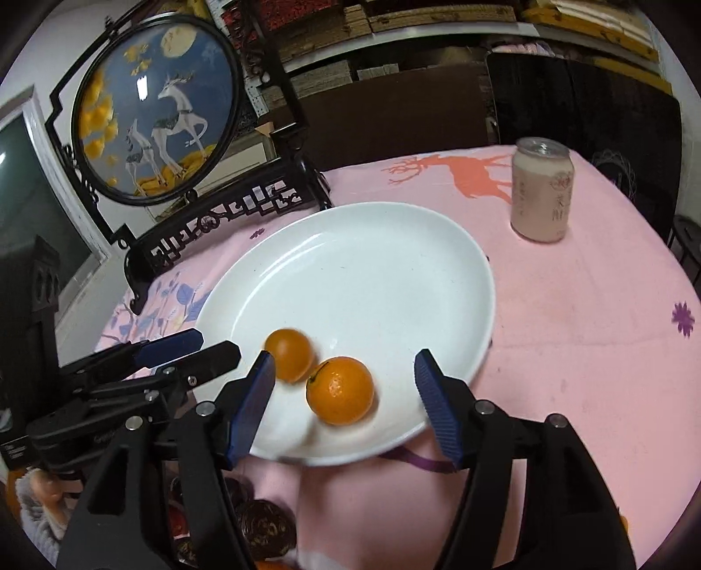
plate in frame ... Yes
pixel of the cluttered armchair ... No cluttered armchair in view
point 305,461 depth estimate ... 12 cm
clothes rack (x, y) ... Clothes rack not visible
